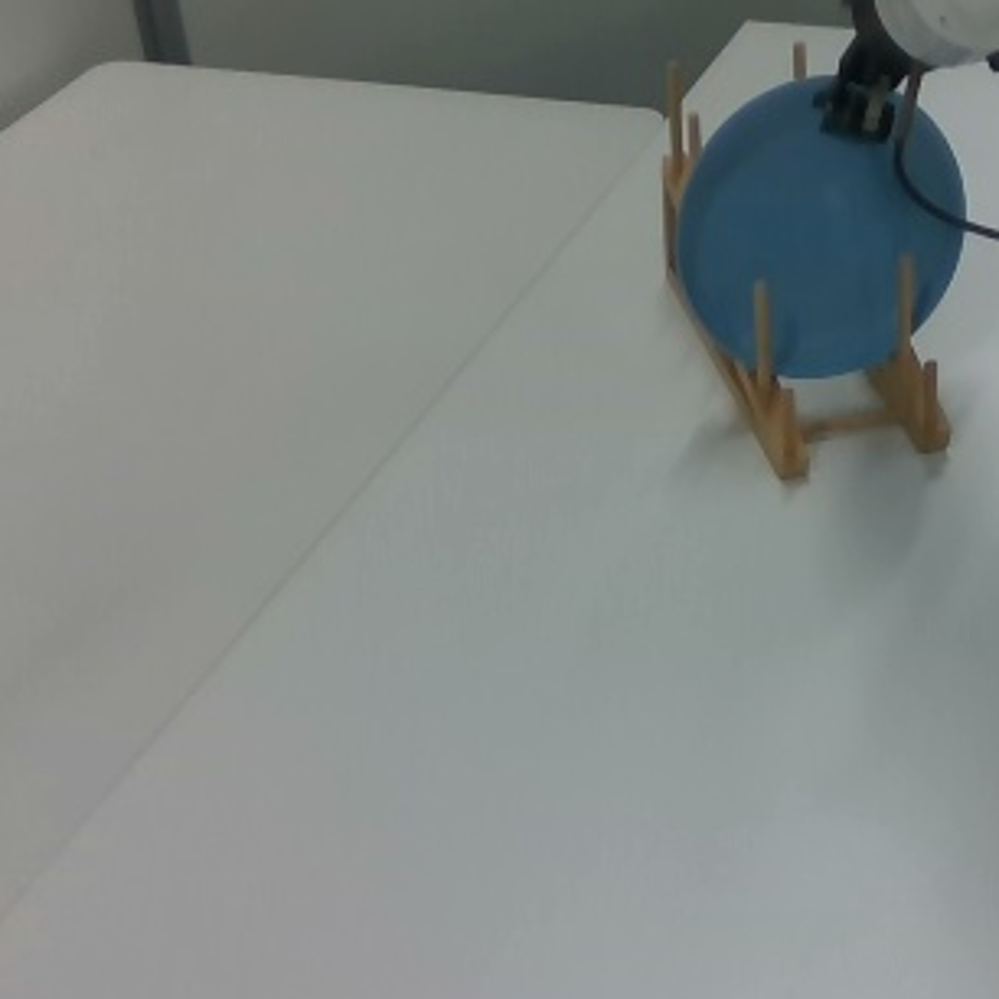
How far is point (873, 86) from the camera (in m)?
1.155
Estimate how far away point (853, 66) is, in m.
1.189
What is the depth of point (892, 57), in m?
1.114
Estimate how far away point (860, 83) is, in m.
1.191
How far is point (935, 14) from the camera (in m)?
1.022
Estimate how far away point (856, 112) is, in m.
1.153
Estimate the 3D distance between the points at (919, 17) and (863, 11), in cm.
8.1
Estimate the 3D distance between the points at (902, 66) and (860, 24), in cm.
3.4
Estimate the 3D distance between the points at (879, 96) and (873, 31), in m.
0.055
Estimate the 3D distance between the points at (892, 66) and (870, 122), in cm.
3.8
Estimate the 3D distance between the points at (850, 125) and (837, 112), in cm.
3.0
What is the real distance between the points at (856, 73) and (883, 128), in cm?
5.2
